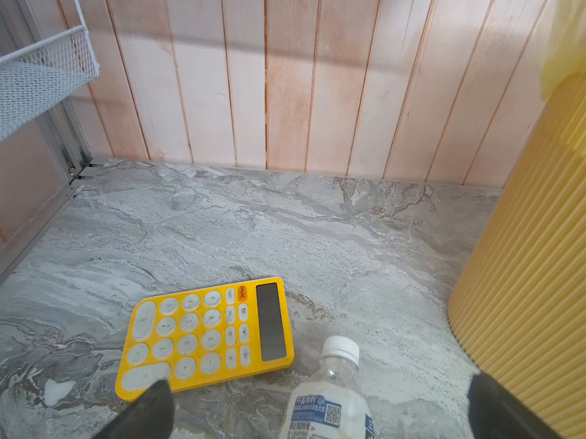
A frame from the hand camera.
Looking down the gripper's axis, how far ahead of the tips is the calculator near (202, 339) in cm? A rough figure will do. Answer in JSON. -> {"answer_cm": 12}
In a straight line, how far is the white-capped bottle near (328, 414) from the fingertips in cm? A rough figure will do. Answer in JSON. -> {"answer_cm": 11}
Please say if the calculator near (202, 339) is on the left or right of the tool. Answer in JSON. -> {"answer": "left"}
